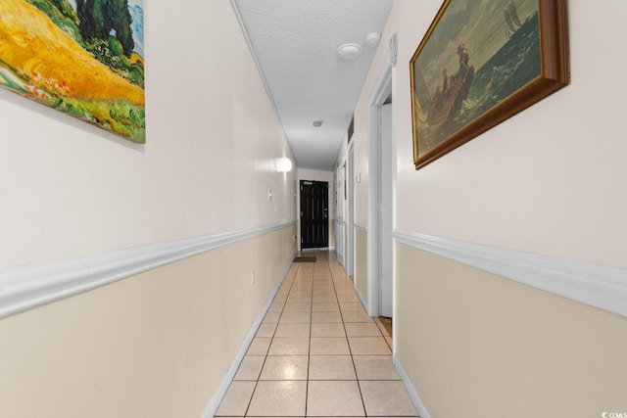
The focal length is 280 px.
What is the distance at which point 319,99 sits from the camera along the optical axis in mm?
3510

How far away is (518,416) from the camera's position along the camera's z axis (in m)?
0.75

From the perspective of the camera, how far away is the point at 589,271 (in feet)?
1.78

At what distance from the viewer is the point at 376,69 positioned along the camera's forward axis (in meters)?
2.51

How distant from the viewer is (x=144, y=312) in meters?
0.90

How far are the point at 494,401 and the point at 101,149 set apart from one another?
1323 millimetres

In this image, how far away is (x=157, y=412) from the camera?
3.16 ft

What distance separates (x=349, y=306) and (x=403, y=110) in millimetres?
2197

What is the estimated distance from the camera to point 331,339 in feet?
7.60

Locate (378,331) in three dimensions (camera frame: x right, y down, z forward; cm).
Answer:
(57, 107, 249)

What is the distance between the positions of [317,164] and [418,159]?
21.2 ft

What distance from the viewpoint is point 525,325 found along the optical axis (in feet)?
2.38

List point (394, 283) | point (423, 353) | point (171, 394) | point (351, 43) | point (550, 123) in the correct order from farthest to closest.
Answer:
point (351, 43)
point (394, 283)
point (423, 353)
point (171, 394)
point (550, 123)

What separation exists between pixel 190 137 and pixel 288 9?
50.8 inches

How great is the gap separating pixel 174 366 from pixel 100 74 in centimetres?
101

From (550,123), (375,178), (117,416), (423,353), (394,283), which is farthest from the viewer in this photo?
(375,178)

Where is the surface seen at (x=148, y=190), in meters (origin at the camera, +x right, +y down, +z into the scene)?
(-0.55, -0.06, 0.94)

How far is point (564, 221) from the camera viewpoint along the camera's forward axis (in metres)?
0.61

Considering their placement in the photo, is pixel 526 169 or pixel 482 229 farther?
pixel 482 229

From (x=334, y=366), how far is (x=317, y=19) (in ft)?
7.95

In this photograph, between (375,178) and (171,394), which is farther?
(375,178)

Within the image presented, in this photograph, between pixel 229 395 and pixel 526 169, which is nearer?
pixel 526 169

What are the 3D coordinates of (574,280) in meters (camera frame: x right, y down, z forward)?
(0.52, 0.14, 0.57)
